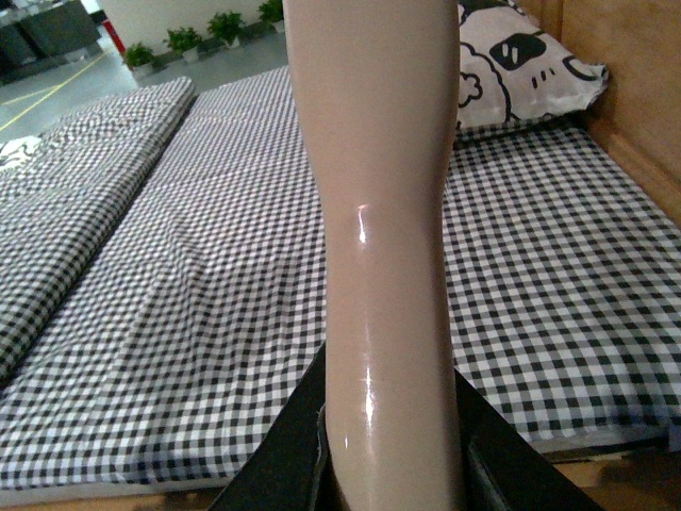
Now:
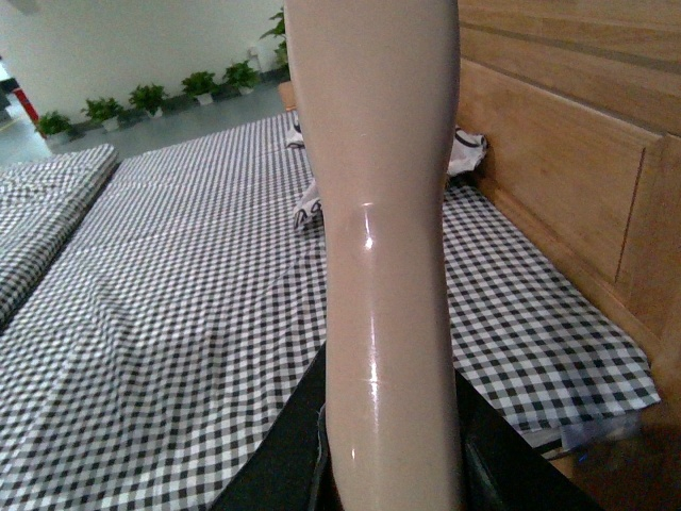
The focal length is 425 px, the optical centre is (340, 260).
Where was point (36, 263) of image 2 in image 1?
[121, 198]
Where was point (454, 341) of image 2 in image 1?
[545, 311]
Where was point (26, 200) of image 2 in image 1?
[111, 134]
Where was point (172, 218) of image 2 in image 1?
[246, 156]
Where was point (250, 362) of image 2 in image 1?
[318, 313]
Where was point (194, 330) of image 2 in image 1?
[263, 275]
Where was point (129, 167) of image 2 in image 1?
[205, 101]
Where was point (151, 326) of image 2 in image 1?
[223, 268]
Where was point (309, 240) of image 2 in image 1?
hidden
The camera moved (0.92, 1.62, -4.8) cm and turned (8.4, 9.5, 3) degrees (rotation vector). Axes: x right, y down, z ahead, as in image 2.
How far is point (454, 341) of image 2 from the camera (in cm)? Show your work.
In image 1: (545, 311)
Lens distortion: small
Corrected for the turn = (545, 311) rotated by (-8.4, -9.5, -3) degrees = (472, 362)
Parallax in y = 362 - 341 = 21 px
Pixels from centre = 362 - 260 = 102 px
Depth = (focal length * move down - pixels from centre * move ahead) / parallax = (425 * 1.62 - 102 * (-4.8)) / 21 = (688.5 - (-489.6)) / 21 = 1178.1 / 21 = 56.1 cm
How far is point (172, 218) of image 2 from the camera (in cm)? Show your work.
In image 1: (246, 156)
Lens distortion: small
Corrected for the turn = (246, 156) rotated by (-8.4, -9.5, -3) degrees = (168, 224)
Parallax in y = 224 - 218 = 6 px, too small to triangulate
Estimated depth: about 103.8 cm
